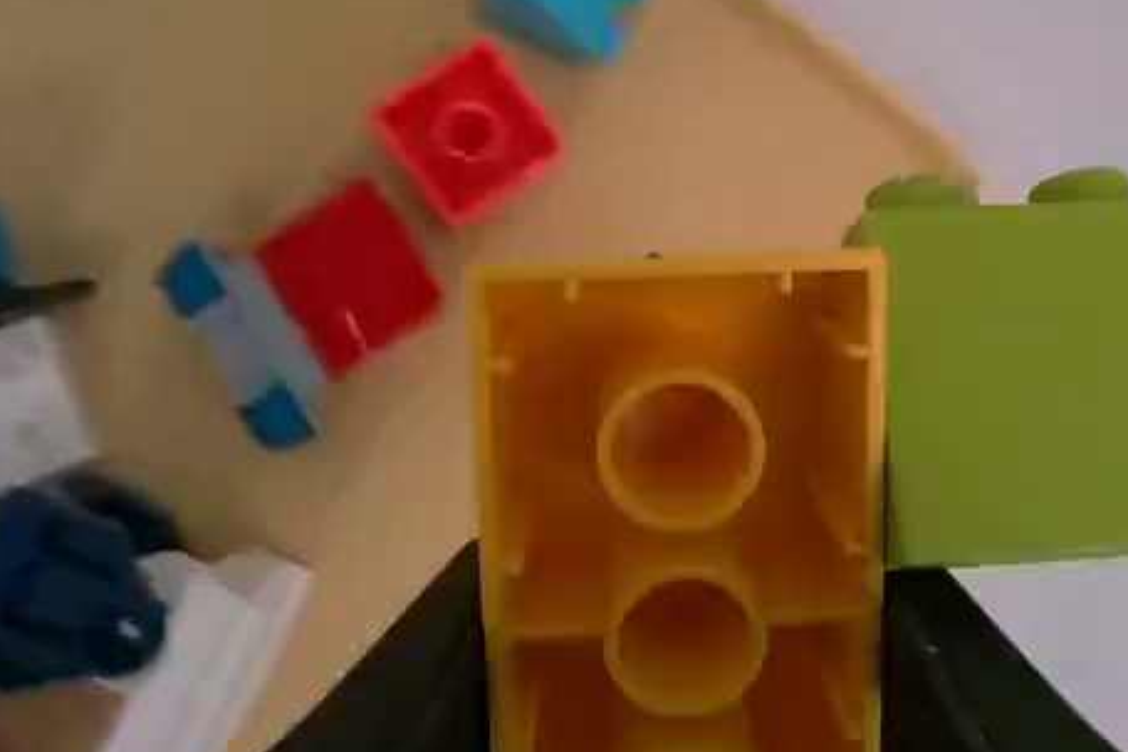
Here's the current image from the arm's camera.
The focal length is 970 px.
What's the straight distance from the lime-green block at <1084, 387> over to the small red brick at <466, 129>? around 16.5 centimeters
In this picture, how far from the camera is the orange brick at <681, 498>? around 7.8 centimeters
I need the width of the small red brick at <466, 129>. around 3.2 centimeters
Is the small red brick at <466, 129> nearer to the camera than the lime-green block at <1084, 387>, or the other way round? the lime-green block
